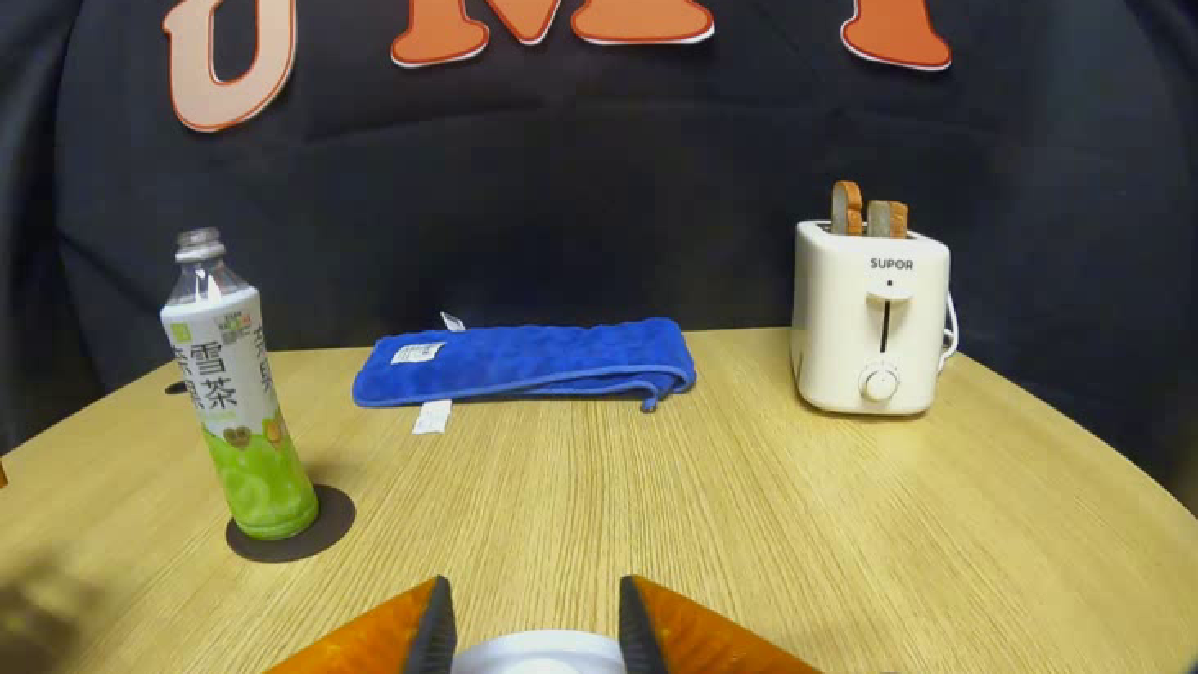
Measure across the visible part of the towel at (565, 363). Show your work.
Actual span ≈ 40.1 cm
Edge pixels: (364, 363), (694, 363)
Apparent span = 694 - 364 = 330 px
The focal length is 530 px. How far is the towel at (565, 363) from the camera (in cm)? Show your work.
Distance from the camera = focal length × actual span / apparent span = 530 × 40.1 / 330 = 64.4 cm
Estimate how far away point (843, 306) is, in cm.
42.4
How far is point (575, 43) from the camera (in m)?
0.59
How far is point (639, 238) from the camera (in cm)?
70.7
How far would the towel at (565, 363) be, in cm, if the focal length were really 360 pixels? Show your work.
Distance from the camera = focal length × actual span / apparent span = 360 × 40.1 / 330 = 43.7 cm
